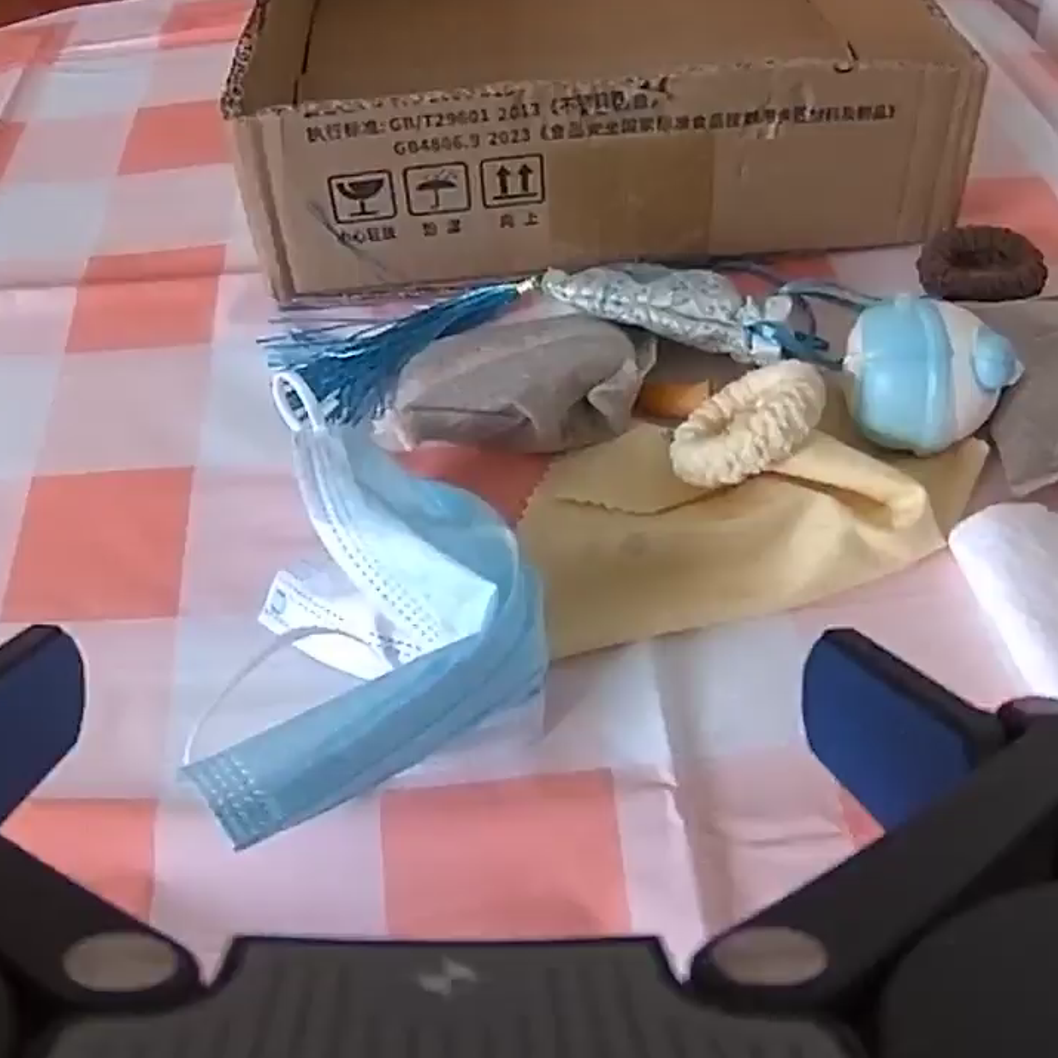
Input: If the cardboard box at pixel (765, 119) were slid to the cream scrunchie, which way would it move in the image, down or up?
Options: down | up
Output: down
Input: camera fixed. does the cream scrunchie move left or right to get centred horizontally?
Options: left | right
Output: left
